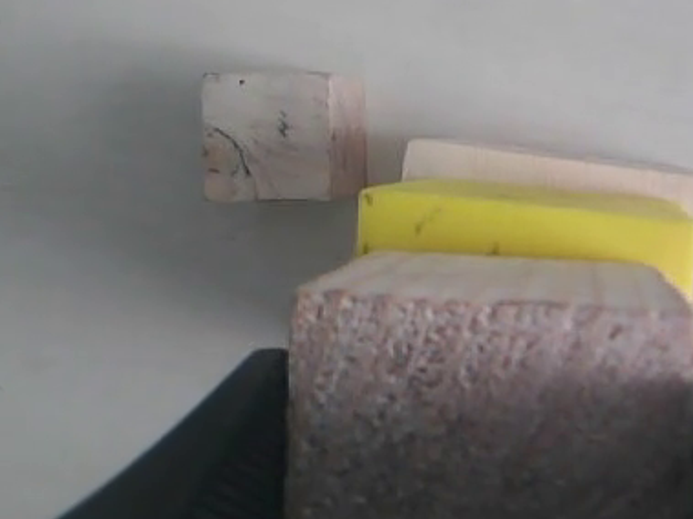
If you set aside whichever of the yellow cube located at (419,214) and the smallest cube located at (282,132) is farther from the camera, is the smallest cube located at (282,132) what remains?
no

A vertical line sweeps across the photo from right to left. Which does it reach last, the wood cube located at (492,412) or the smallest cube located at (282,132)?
the smallest cube

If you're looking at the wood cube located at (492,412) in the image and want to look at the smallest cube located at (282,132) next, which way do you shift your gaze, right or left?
left

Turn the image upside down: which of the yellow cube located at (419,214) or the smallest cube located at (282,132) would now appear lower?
the smallest cube

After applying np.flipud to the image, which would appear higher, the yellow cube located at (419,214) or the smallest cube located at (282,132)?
the yellow cube

